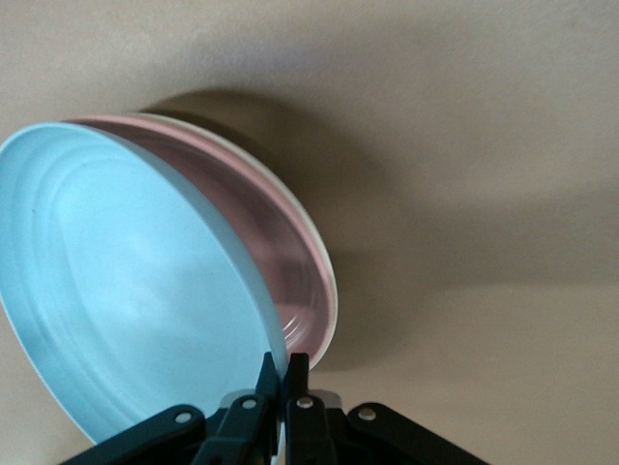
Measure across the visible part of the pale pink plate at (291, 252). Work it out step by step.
Real size ~ 13.3 cm
Edge pixels: (136, 113), (336, 321)
Size in pixels = sqrt((336 - 136)**2 + (321 - 113)**2) = 289 px
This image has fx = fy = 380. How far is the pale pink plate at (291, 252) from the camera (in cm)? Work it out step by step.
Distance = focal length * real size / size in pixels = 380 * 13.3 / 289 = 17.5 cm
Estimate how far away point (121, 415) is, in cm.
20.8
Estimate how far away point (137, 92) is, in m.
0.198
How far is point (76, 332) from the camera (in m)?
0.201
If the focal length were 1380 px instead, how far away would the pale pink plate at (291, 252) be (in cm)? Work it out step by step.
Distance = focal length * real size / size in pixels = 1380 * 13.3 / 289 = 63.5 cm
